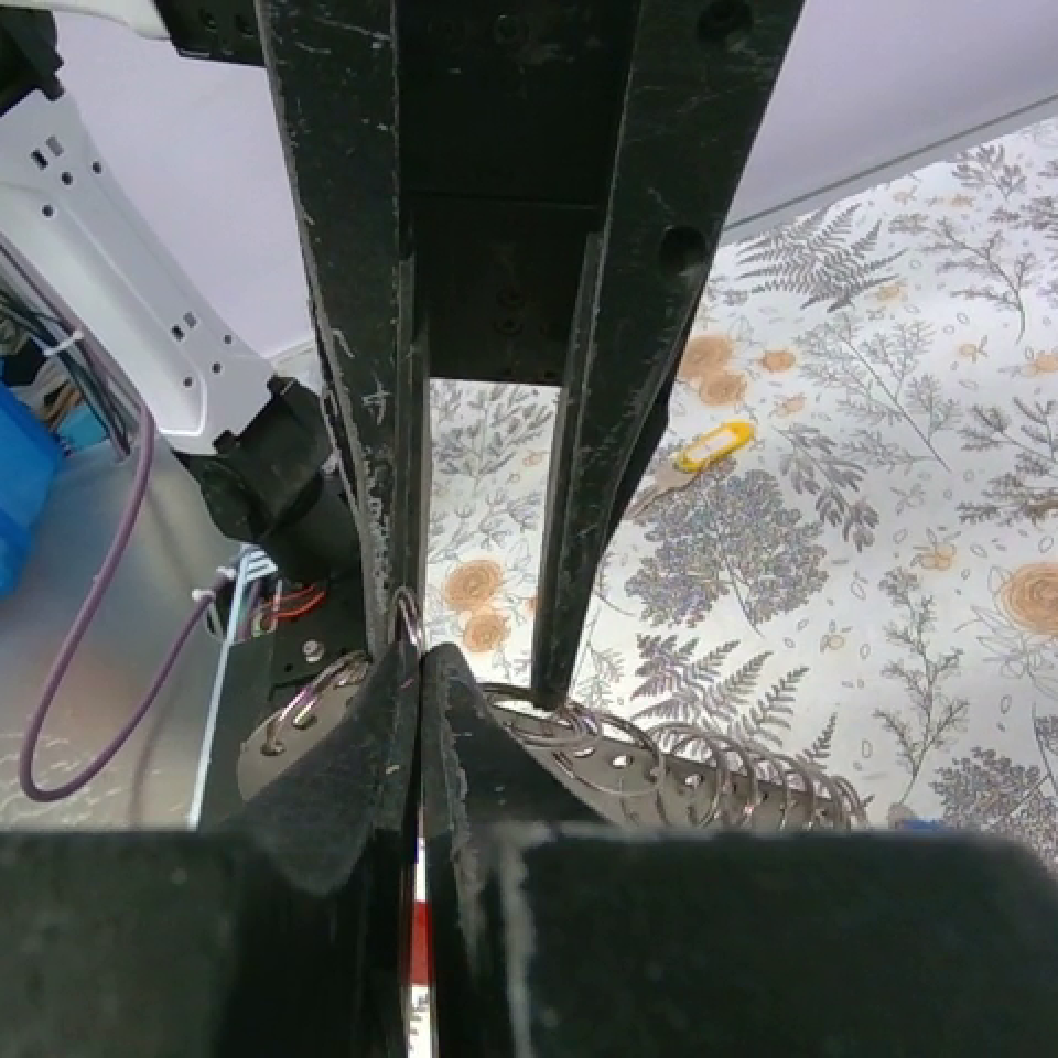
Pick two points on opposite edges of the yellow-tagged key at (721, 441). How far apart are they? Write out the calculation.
Actual size: about 5.1 cm
Opposite edges: (679, 466), (752, 424)
Apparent size = sqrt((752 - 679)^2 + (466 - 424)^2) = 84 px
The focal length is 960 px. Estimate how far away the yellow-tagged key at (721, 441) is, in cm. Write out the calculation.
Depth = focal length * actual size / apparent size = 960 * 5.1 / 84 = 58.3 cm
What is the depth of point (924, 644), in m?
0.437
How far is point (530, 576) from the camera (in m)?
0.577
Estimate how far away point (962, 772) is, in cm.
39.4
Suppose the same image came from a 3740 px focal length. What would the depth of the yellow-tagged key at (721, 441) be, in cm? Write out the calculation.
Depth = focal length * actual size / apparent size = 3740 * 5.1 / 84 = 227.1 cm
